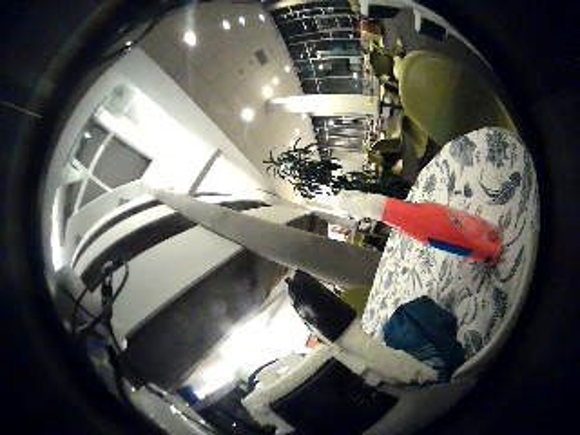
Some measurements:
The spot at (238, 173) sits 5.072 meters from the camera.
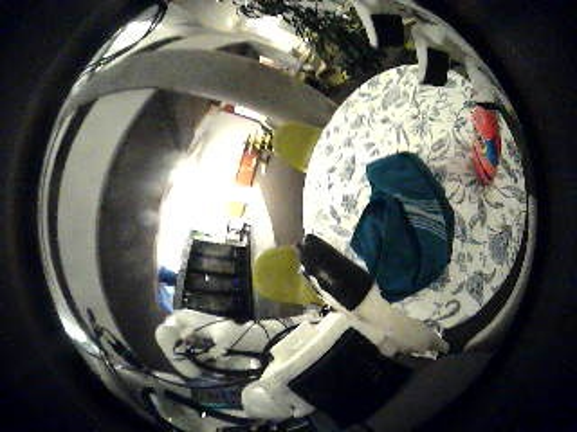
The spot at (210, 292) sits 2.853 meters from the camera.
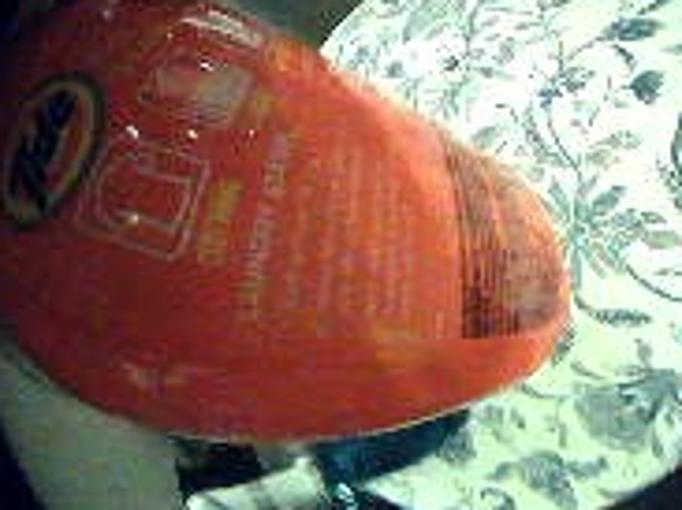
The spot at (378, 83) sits 0.403 meters from the camera.
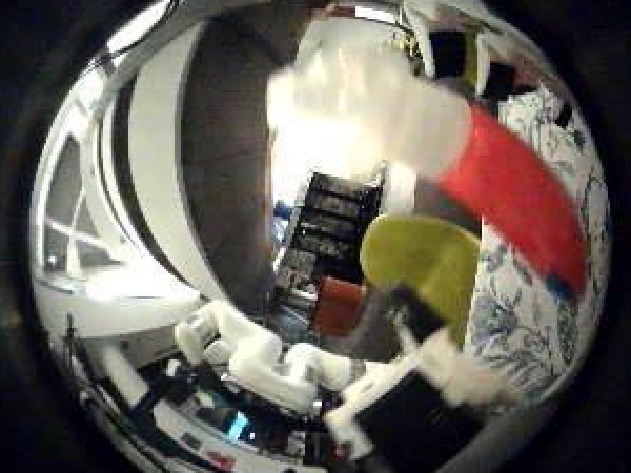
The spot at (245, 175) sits 2.141 meters from the camera.
